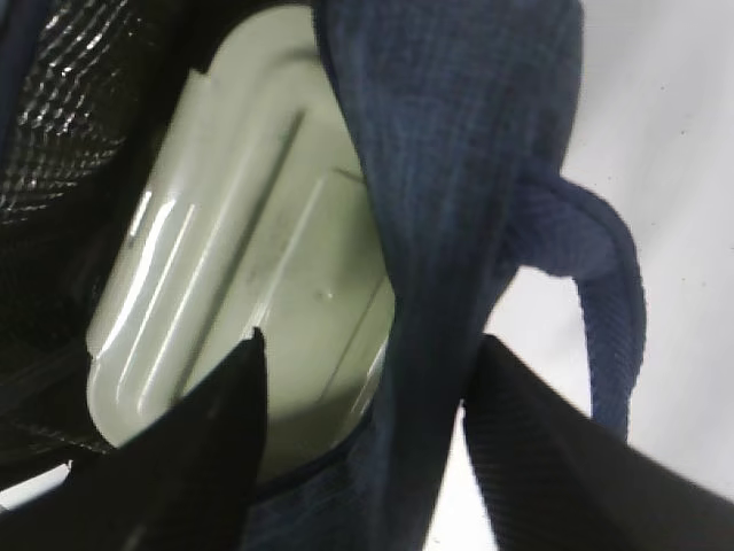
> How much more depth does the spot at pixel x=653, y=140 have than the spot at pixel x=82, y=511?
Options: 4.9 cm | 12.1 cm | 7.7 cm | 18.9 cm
18.9 cm
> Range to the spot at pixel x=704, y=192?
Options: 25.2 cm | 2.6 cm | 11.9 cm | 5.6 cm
25.2 cm
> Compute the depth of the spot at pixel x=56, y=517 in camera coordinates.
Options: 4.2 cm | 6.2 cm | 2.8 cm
6.2 cm
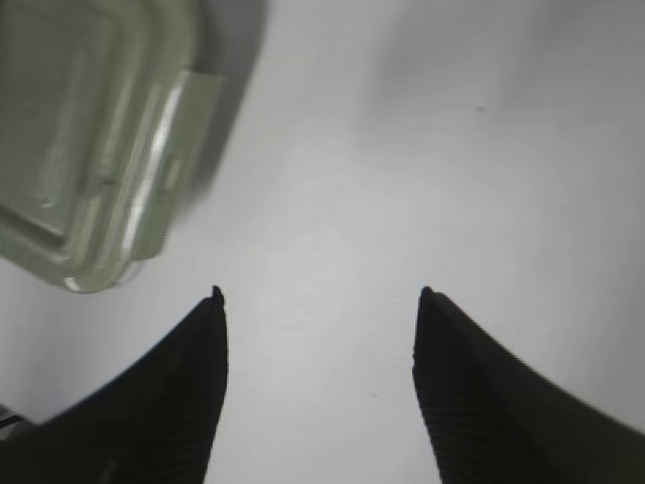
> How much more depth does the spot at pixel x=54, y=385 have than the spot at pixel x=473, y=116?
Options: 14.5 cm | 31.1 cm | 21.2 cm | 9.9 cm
9.9 cm
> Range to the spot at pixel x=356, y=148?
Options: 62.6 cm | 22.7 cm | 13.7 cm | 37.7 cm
22.7 cm
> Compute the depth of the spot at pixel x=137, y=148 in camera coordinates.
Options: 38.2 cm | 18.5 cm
18.5 cm
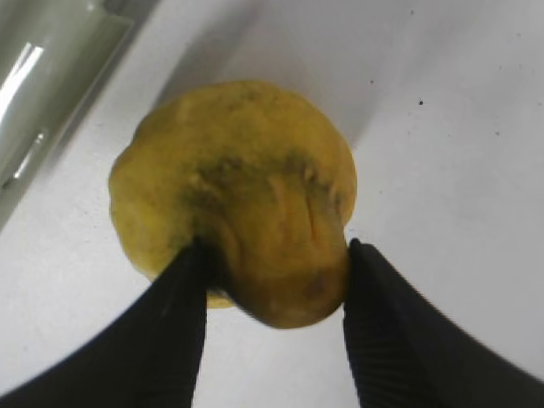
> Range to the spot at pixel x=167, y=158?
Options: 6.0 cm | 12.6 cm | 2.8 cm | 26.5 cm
12.6 cm
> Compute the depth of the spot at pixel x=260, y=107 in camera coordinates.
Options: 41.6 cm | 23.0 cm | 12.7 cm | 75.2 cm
12.7 cm
